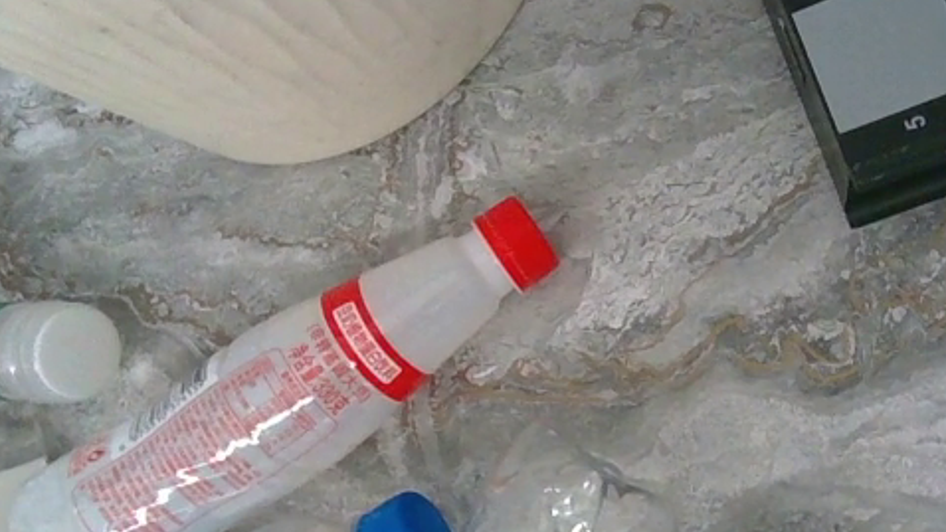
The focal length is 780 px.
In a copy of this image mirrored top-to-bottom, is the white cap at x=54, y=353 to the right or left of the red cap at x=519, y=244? left
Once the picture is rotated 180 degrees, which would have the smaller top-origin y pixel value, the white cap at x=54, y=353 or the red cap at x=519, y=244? the white cap
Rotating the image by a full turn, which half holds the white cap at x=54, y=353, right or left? left
